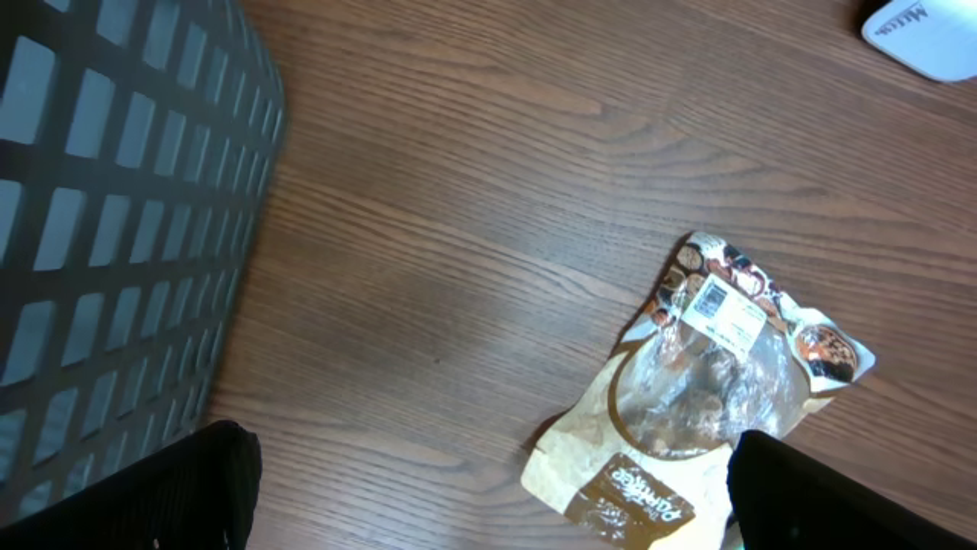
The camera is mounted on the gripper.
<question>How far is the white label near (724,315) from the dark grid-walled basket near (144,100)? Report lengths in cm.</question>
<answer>Approx. 34.8 cm.</answer>
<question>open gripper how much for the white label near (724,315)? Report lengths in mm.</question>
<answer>Approx. 49 mm.</answer>
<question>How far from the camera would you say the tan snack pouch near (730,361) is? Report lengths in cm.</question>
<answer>Approx. 34.4 cm.</answer>
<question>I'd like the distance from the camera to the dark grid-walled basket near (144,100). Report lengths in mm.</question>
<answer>Approx. 179 mm.</answer>
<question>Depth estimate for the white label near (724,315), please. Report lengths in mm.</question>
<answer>Approx. 348 mm.</answer>
